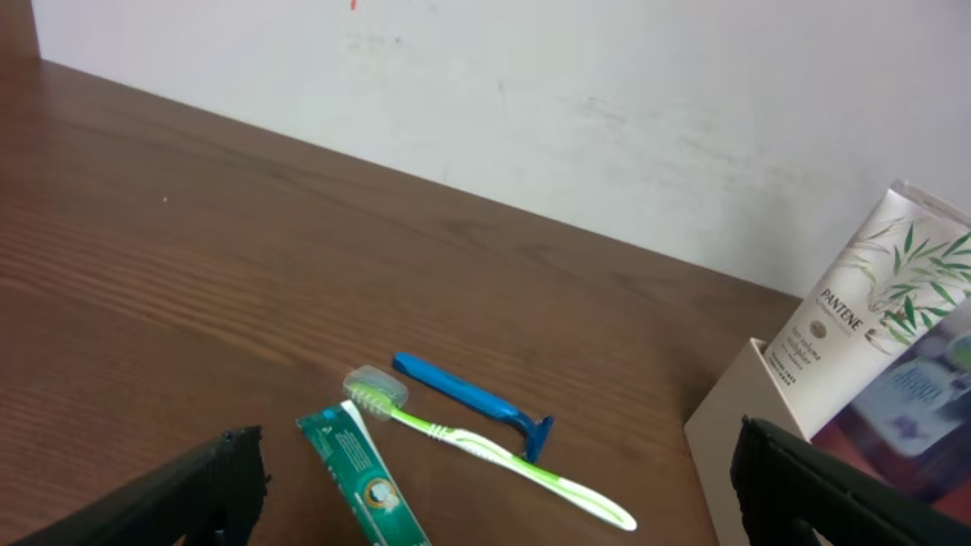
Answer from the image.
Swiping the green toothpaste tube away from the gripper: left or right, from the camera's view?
Left.

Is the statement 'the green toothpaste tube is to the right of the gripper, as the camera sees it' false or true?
False.

